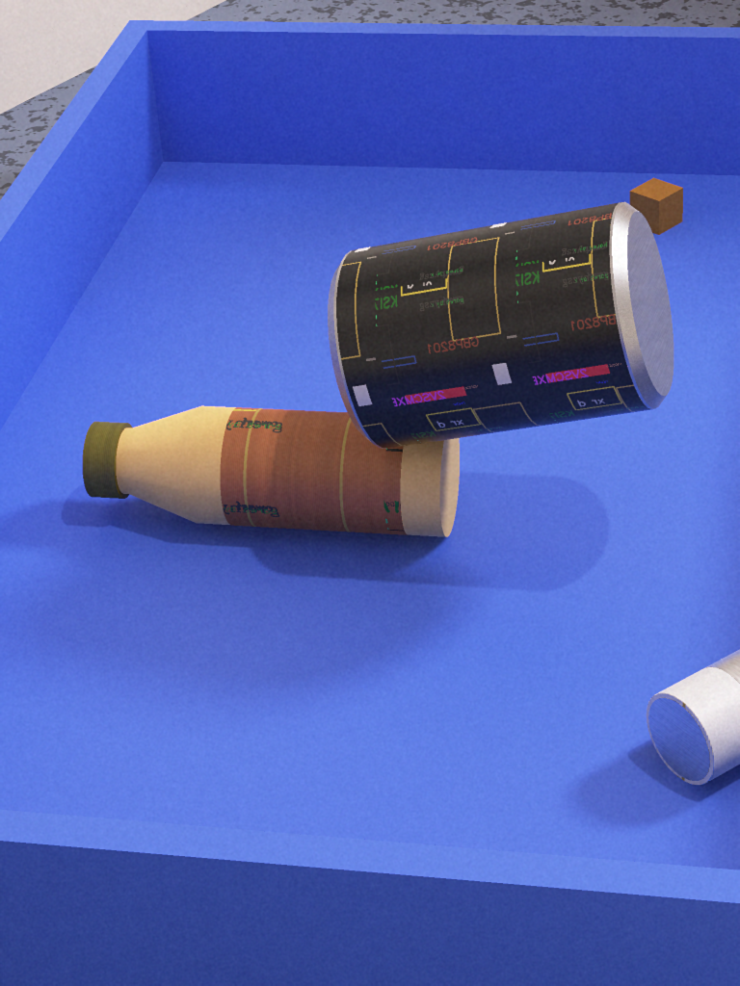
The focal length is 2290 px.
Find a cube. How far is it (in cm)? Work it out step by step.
Position in the image: (659, 204)
Edges: (648, 181), (673, 225)
Apparent size = √((673 − 648)² + (225 − 181)²) = 51 px
True size ≈ 2.4 cm
Depth = focal length × true size / apparent size = 2290 × 2.4 / 51 = 107.8 cm
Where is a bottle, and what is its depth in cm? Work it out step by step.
Position in the image: (276, 472)
Edges: (83, 457), (459, 478)
Apparent size = √((459 − 83)² + (478 − 457)²) = 377 px
True size ≈ 14.6 cm
Depth = focal length × true size / apparent size = 2290 × 14.6 / 377 = 88.7 cm
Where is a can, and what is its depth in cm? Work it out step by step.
Position in the image: (502, 327)
Edges: (332, 356), (669, 300)
Apparent size = √((669 − 332)² + (356 − 300)²) = 342 px
True size ≈ 12.6 cm
Depth = focal length × true size / apparent size = 2290 × 12.6 / 342 = 84.4 cm
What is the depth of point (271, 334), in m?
1.026
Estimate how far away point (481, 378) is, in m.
0.799
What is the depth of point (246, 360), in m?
1.008
